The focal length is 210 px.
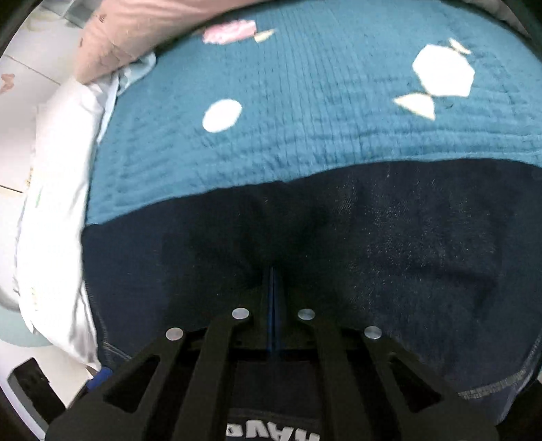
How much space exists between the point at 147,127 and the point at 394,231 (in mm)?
305

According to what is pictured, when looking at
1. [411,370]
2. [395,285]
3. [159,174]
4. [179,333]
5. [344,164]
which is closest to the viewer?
[411,370]

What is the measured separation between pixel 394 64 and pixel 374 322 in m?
0.217

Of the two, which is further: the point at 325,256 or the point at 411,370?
the point at 325,256

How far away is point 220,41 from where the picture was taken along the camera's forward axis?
217mm

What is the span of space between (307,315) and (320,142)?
0.400 feet

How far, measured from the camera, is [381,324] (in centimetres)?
10.4

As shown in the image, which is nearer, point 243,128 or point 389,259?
point 389,259

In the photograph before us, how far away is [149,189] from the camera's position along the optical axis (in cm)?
20.6

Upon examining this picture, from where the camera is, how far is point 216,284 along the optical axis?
0.452 feet

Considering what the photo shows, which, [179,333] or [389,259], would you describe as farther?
[389,259]

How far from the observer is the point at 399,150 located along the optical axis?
0.128m

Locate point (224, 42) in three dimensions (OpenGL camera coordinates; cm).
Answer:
(-6.6, 25.0, -21.4)

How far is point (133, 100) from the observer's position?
271mm

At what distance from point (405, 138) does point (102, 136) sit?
0.474 meters

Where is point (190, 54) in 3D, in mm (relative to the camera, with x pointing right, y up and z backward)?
(-125, 257, -236)

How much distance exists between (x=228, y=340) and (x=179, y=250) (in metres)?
0.104

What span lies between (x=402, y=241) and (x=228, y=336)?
0.110 metres

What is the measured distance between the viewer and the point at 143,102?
10.04 inches

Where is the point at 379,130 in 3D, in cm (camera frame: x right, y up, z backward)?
(8.2, 6.8, -13.5)

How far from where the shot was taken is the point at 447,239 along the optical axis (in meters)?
0.099

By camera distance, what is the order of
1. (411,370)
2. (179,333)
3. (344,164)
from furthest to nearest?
(344,164), (179,333), (411,370)

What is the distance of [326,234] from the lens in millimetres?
130
